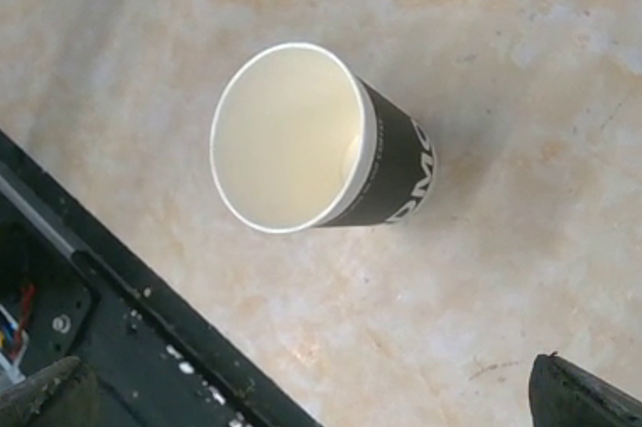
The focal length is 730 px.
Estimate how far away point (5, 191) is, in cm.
61.8
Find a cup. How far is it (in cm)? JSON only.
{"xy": [323, 159], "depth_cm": 41.9}
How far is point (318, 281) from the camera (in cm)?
45.6
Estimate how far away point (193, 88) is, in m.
0.515
